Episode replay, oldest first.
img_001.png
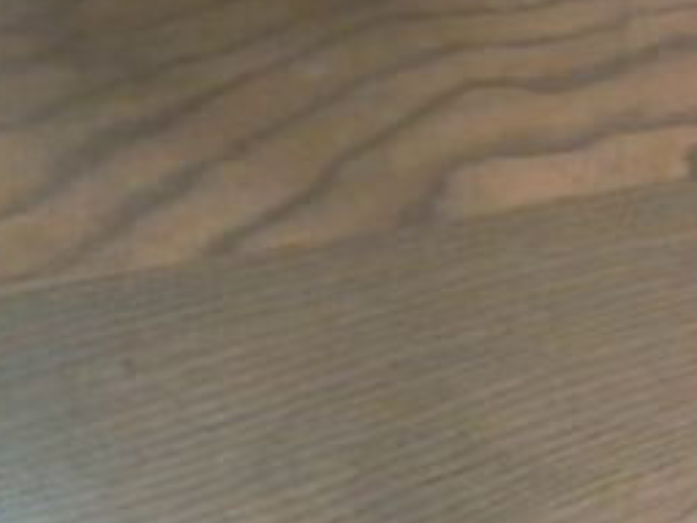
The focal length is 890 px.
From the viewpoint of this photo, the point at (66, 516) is 256 mm away.
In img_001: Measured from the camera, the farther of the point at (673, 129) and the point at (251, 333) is the point at (673, 129).
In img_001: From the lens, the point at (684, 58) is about 345 mm away.
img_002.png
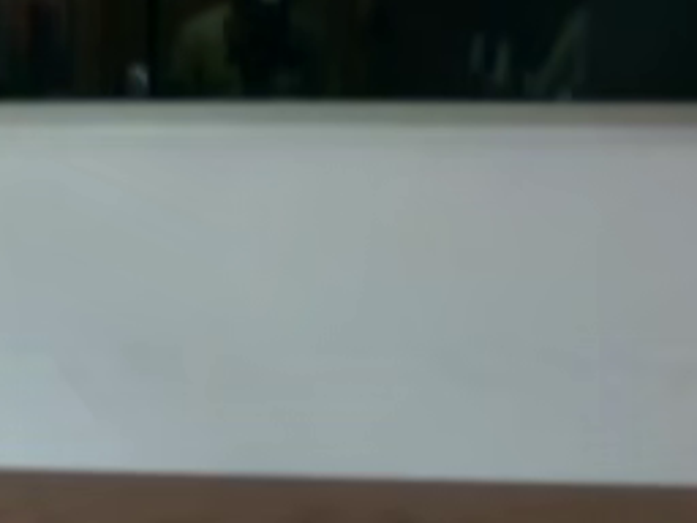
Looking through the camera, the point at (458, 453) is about 914 mm away.
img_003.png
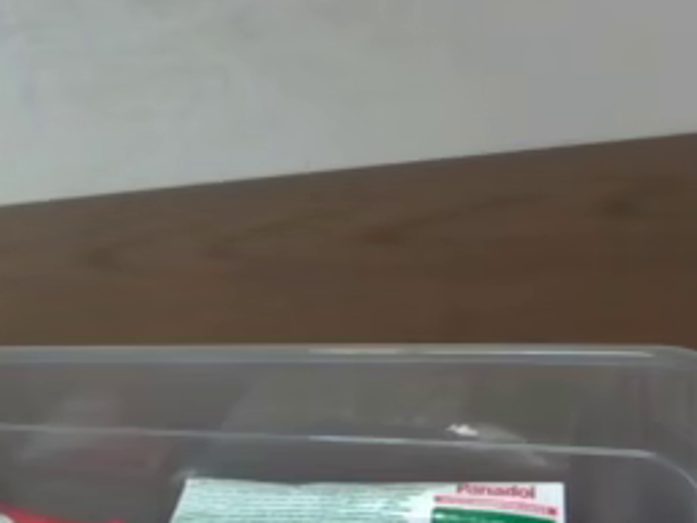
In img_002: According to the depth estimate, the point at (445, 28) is 827 mm from the camera.
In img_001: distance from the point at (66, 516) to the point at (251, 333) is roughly 80 mm
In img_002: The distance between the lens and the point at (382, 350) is 880 mm.
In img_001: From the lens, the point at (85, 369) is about 261 mm away.
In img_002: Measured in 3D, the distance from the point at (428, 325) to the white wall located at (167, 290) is 256 mm.
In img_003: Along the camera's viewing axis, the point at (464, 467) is 266 mm out.
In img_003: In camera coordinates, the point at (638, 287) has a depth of 447 mm.
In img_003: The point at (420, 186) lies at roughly 590 mm from the camera.
